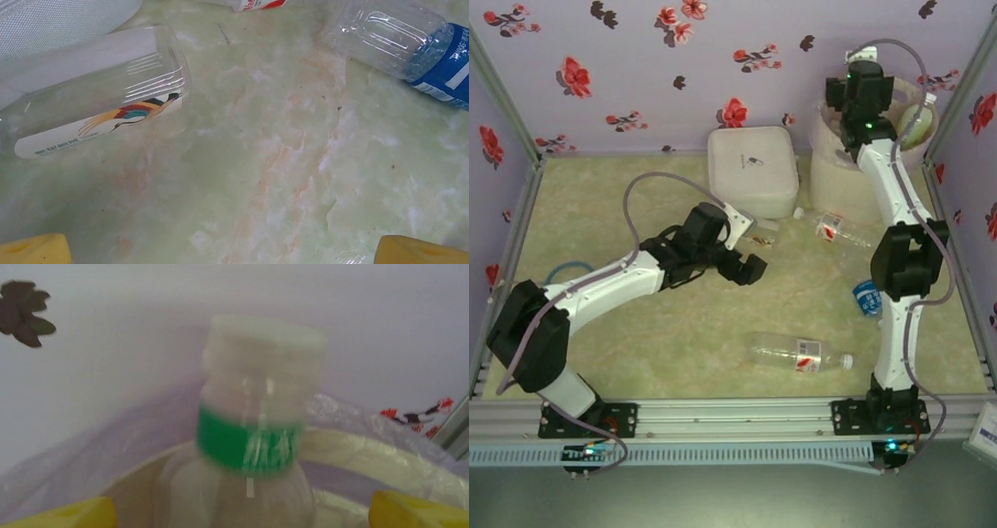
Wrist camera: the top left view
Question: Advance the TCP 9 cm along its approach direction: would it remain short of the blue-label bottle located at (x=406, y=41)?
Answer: yep

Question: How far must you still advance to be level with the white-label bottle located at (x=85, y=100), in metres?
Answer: The white-label bottle located at (x=85, y=100) is 0.128 m ahead.

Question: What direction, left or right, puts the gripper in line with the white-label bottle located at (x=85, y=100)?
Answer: Left, as far as I can tell.

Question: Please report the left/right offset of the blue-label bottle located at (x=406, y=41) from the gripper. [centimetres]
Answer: Approximately 16.6 cm to the right.

